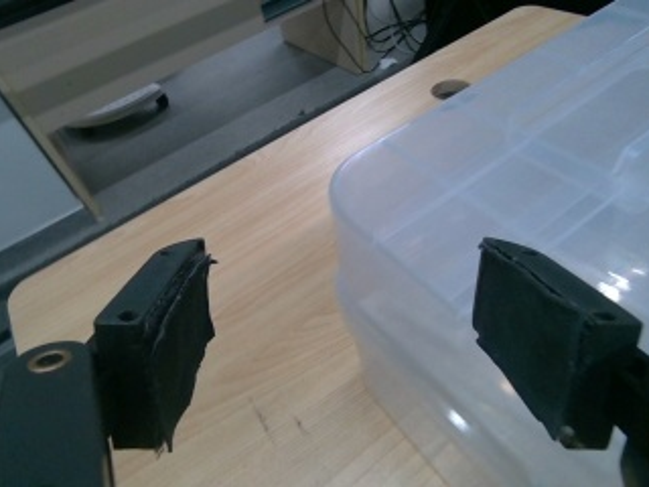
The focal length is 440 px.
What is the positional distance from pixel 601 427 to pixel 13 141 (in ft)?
4.715

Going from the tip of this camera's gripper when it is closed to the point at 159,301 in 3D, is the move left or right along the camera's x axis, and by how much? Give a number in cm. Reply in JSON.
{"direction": "left", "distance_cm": 3.0}

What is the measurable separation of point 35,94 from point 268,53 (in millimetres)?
1134

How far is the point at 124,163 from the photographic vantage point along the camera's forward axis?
161.2 cm

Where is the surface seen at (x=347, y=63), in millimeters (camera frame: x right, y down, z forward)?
(91, -727, 1788)

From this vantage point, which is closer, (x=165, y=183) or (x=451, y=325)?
(x=451, y=325)

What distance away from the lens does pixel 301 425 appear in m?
0.306

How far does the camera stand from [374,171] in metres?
0.198

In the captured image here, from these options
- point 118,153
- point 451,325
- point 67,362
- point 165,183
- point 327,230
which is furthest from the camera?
point 118,153

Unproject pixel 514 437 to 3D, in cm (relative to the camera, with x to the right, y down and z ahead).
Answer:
(7.7, 7.9, 18.3)

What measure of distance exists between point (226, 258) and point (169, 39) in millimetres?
1128

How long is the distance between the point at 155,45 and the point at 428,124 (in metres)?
1.294

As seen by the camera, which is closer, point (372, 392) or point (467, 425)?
point (467, 425)

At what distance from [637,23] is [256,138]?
141.4 centimetres

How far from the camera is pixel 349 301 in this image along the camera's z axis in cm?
23.3

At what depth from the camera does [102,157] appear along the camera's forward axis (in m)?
1.664

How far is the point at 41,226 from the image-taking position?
132.0 cm

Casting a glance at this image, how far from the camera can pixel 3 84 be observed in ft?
3.560

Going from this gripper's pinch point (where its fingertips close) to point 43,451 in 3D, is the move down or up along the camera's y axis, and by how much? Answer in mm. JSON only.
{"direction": "down", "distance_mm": 16}

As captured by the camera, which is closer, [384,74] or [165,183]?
[165,183]

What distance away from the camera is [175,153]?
1603 mm

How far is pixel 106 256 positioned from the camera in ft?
1.452

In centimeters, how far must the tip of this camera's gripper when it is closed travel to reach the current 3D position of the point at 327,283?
27.1

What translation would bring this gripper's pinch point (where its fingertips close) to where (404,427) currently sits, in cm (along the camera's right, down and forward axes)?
(4.9, 11.1, 17.3)

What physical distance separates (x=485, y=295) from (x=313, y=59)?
2000 millimetres

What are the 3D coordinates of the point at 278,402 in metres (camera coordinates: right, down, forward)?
(-0.034, 0.115, 0.318)

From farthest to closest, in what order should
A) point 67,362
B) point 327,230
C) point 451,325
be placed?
point 327,230
point 451,325
point 67,362
